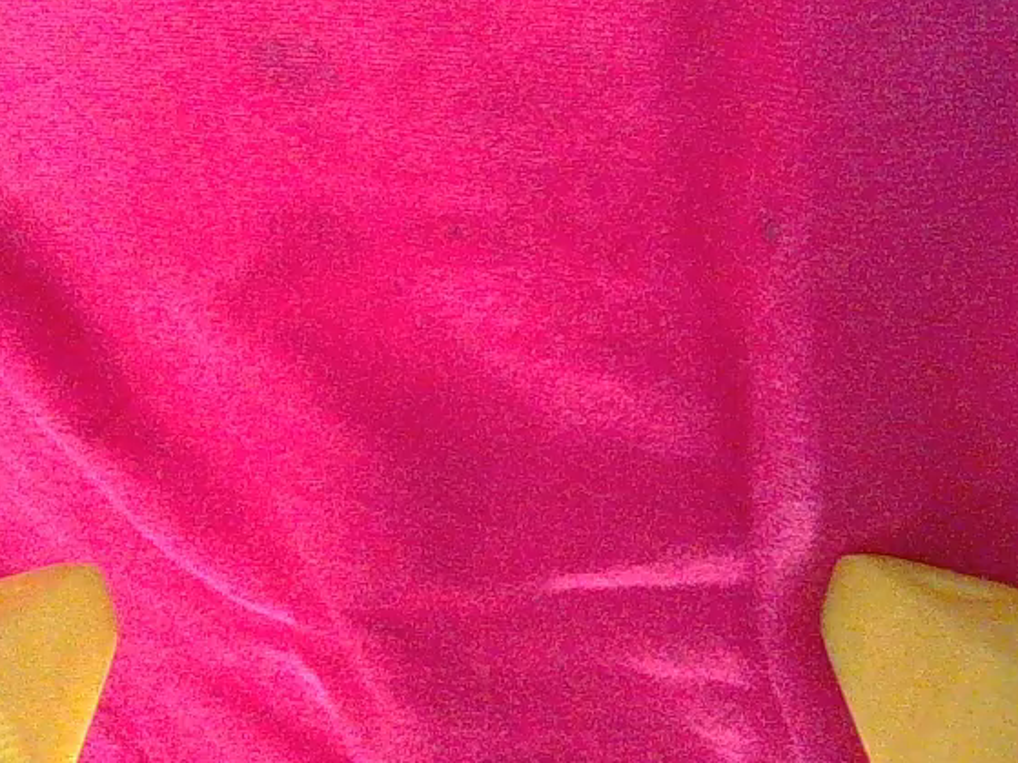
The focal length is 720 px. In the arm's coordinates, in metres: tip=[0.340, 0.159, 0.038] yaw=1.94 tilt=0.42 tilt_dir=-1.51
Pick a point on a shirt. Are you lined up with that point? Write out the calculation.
Shirt: pixel (463, 254)
Going straight down, the gripper lands at: (519, 509)
Error right in the image ~ -0.008 m
Error up in the image ~ 0.041 m
Image right, in the arm's axes = (cos(yaw), sin(yaw)) = (cos(1.94), sin(1.94)) = (-0.361, 0.933)
Image up, in the arm's axes = (-sin(yaw), cos(yaw)) = (-0.933, -0.361)
Move = error right * image right + error up * image up = -0.008 * (-0.361, 0.933) + 0.041 * (-0.933, -0.361) = (-0.035, -0.022) m
New position = tip + move = (0.340, 0.159) + (-0.035, -0.022) = (0.305, 0.137) m
Length of the move = sqrt((-0.035)**2 + (-0.022)**2) = 0.041 m
Lined up (within 0.02 m)? 0.041 >= 0.02, so no
